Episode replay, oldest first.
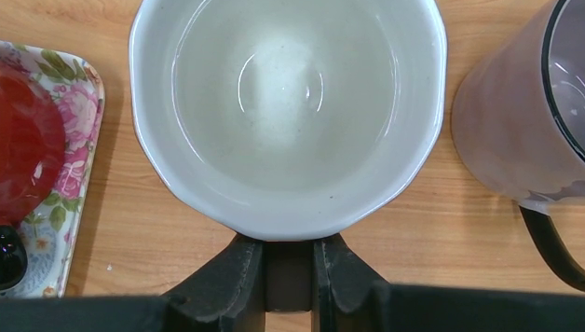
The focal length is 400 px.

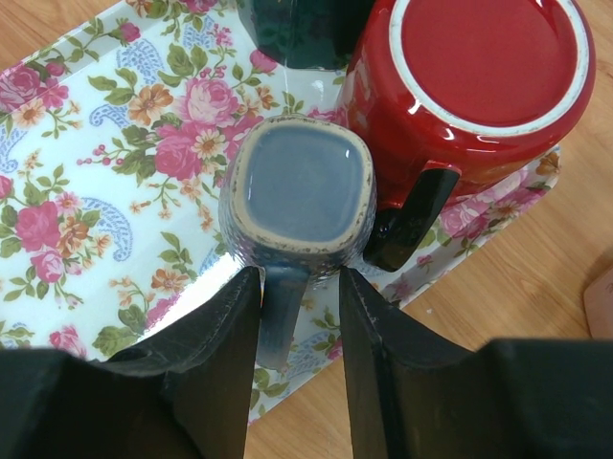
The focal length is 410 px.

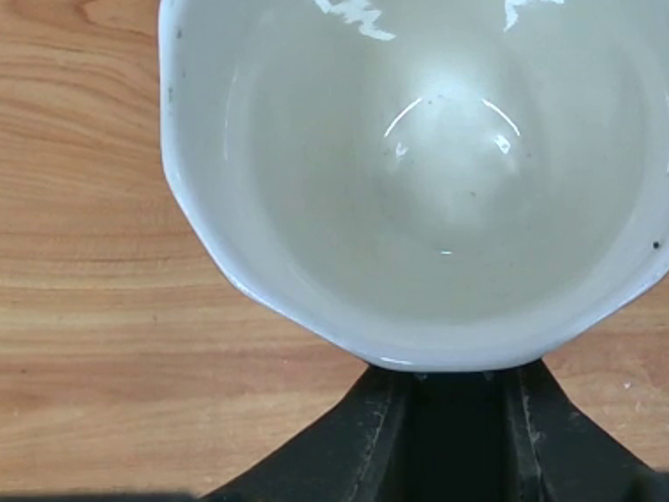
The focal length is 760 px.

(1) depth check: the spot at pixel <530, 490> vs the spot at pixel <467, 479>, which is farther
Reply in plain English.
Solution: For the spot at pixel <530, 490> versus the spot at pixel <467, 479>, the deeper object is the spot at pixel <467, 479>.
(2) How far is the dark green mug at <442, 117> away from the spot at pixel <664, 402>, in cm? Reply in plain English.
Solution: Measured in 3D, the distance from the dark green mug at <442, 117> to the spot at pixel <664, 402> is 12.4cm.
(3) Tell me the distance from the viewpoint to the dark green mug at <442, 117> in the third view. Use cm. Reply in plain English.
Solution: In camera coordinates, the dark green mug at <442, 117> in the third view has a depth of 13.4cm.
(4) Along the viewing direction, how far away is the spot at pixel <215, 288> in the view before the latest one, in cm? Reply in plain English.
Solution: The spot at pixel <215, 288> in the view before the latest one appears at a camera distance of 20.6cm.
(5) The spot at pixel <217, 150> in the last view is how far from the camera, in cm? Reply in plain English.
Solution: Relative to the camera, the spot at pixel <217, 150> in the last view sits at a depth of 11.7cm.
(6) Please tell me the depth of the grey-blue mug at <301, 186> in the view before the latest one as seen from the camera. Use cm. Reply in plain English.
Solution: The z-distance from the camera to the grey-blue mug at <301, 186> in the view before the latest one is 12.5cm.
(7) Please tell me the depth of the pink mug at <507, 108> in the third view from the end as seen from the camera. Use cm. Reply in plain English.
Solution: The estimated depth of the pink mug at <507, 108> in the third view from the end from the camera is 15.6cm.
